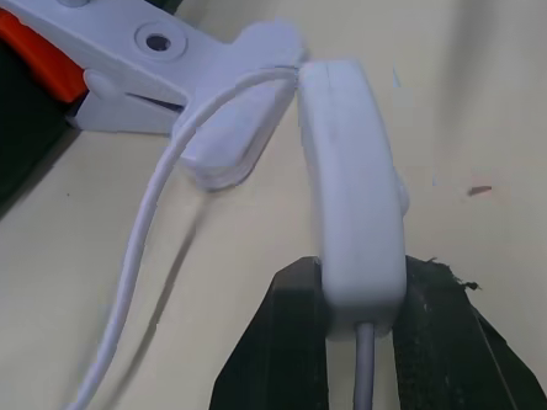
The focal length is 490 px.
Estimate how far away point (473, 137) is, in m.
0.149
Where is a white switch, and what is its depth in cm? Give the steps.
Pixel: (348, 188)
Opposite edges: (314, 201), (403, 188)
Span in the image = sqrt((403 - 314)^2 + (201 - 188)^2) = 90 px
Physical span ≈ 1.6 cm
Depth = focal length * physical span / span in the image = 490 * 1.6 / 90 = 8.7 cm
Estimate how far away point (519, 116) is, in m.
0.148
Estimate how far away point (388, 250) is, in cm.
7.7
